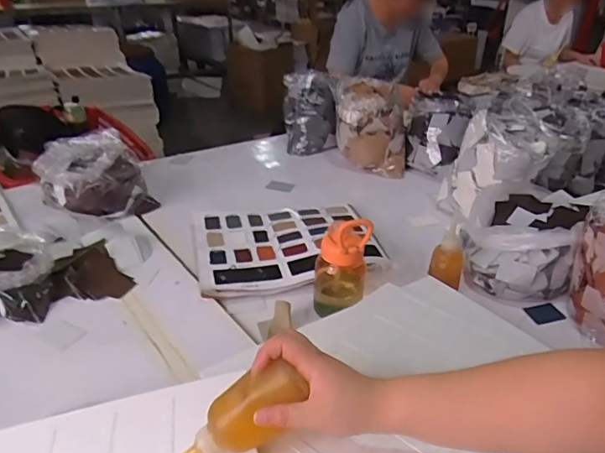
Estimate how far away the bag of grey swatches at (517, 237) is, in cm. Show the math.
Opposite edges: (460, 232), (579, 232)
Physical size ≈ 24.5 cm
Size in the image = 579 − 460 = 119 px
Focal length ≈ 470 px
Distance = focal length × physical size / size in the image = 470 × 24.5 / 119 = 96.8 cm
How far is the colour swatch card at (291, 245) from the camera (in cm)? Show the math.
Opposite edges: (196, 261), (381, 246)
Physical size ≈ 39.0 cm
Size in the image = √((381 − 196)² + (261 − 246)²) = 186 px
Distance = focal length × physical size / size in the image = 470 × 39.0 / 186 = 98.5 cm
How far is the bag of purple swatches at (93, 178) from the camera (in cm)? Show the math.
Opposite edges: (33, 171), (141, 171)
Physical size ≈ 25.0 cm
Size in the image = 141 − 33 = 108 px
Distance = focal length × physical size / size in the image = 470 × 25.0 / 108 = 108.8 cm
